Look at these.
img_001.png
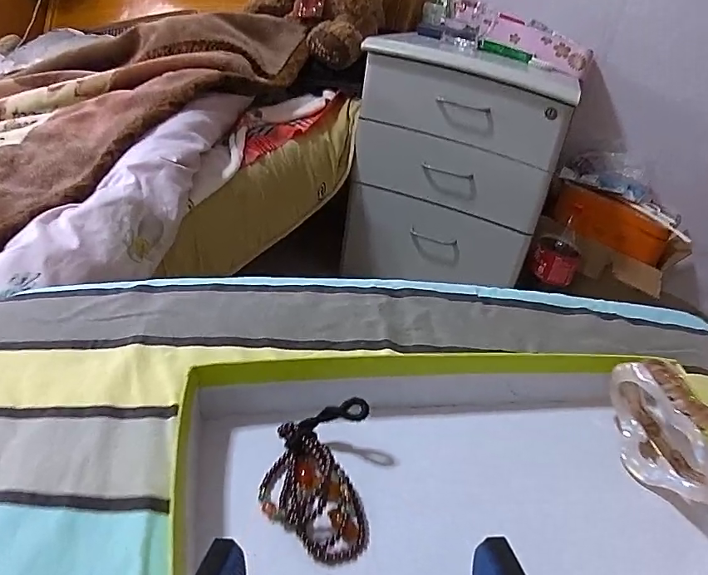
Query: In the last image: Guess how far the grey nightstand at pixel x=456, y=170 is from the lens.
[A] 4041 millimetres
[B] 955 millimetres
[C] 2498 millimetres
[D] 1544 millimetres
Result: B
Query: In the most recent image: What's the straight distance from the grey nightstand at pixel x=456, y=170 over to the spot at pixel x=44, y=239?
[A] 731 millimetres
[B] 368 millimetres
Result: A
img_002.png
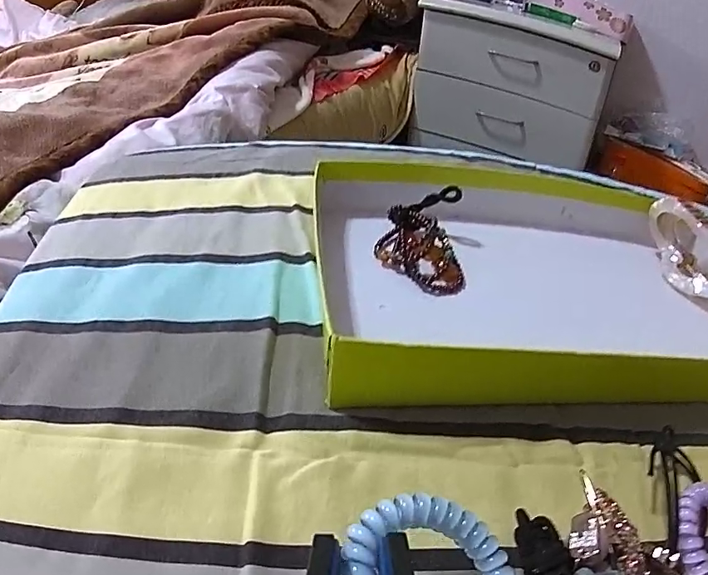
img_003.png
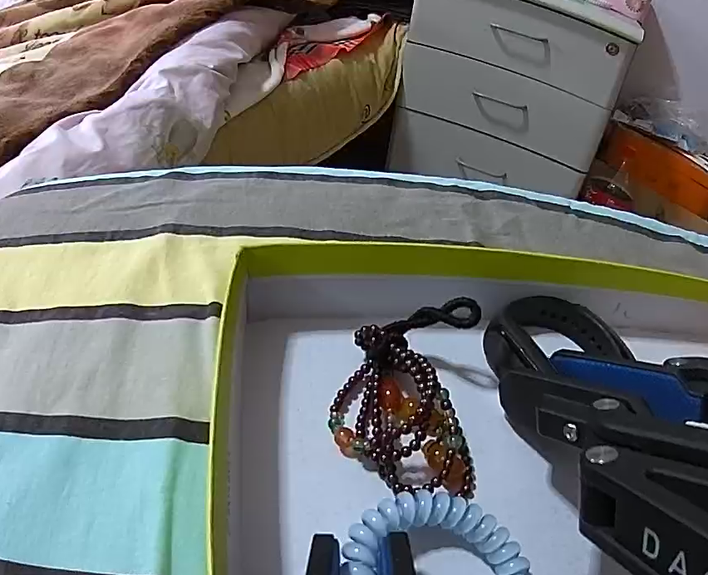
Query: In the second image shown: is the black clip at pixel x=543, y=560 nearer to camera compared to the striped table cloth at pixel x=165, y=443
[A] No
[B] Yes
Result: B
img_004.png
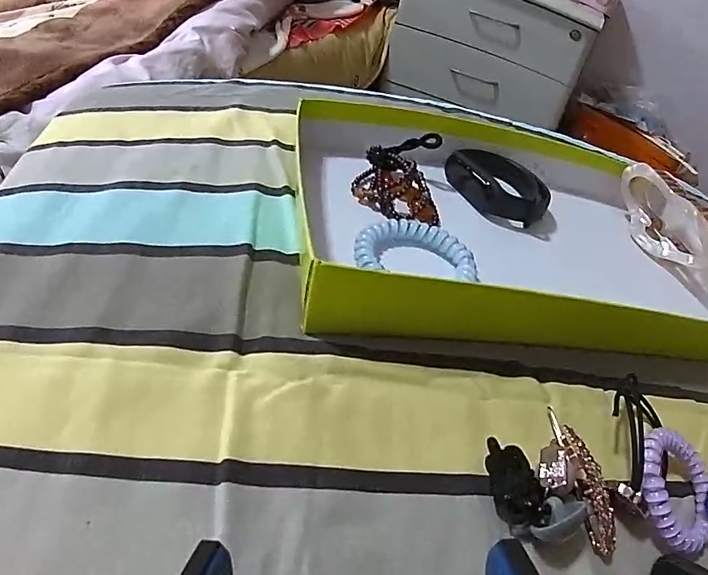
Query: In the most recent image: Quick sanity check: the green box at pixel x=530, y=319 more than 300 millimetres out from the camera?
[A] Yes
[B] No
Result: B
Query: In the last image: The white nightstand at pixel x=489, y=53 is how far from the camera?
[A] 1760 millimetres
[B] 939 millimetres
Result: B
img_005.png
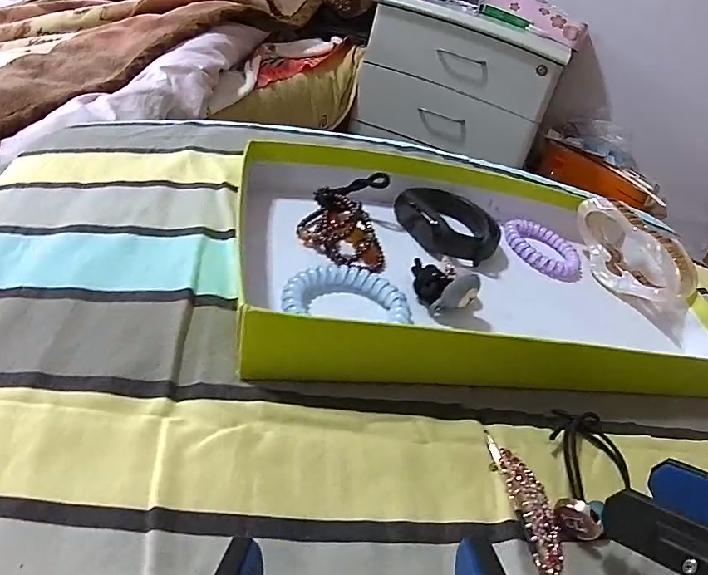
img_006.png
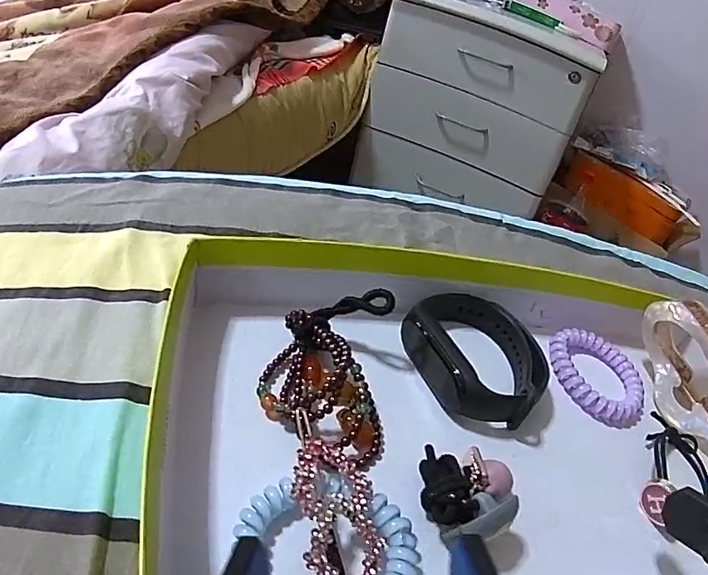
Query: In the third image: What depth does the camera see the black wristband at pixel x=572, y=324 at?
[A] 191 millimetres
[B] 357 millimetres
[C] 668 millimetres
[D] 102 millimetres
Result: A
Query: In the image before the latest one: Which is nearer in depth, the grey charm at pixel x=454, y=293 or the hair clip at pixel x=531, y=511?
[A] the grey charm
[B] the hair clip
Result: B
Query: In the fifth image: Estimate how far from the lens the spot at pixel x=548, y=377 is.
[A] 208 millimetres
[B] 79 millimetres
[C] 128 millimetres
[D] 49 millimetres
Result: A
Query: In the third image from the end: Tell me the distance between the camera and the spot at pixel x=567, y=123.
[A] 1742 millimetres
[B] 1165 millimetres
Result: B
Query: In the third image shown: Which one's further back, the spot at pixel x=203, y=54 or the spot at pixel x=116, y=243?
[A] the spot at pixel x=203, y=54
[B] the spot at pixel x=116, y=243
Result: A
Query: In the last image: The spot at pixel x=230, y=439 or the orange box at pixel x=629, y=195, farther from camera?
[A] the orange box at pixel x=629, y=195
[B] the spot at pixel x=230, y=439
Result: A
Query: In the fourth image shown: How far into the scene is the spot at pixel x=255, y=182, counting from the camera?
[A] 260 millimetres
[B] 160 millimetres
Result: A
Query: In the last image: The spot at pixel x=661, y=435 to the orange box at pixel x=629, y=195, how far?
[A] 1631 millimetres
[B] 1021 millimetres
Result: B
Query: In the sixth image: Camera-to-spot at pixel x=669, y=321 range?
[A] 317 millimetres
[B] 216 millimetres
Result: B
